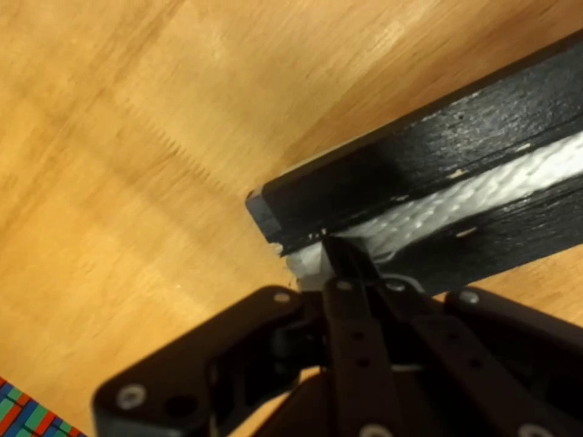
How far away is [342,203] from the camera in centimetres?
16.4

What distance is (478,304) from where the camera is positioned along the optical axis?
0.12 m

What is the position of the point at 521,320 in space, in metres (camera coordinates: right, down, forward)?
(0.056, 0.025, 0.113)

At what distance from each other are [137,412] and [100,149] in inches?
6.77

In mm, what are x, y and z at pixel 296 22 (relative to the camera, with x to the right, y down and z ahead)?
(2, -84, 190)

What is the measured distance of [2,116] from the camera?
21.7 centimetres

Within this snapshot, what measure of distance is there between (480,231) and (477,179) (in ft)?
0.07

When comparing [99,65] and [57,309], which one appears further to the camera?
[57,309]

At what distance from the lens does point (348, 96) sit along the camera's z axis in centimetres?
20.2

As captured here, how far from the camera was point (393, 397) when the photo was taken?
0.08 meters

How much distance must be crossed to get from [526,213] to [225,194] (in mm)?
134

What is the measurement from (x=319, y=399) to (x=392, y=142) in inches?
3.78

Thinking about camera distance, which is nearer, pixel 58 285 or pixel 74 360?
pixel 58 285

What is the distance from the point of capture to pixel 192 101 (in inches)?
8.17

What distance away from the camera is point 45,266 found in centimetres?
25.4

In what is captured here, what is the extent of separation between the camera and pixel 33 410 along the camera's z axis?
0.58m

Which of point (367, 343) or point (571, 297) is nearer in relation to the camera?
point (367, 343)
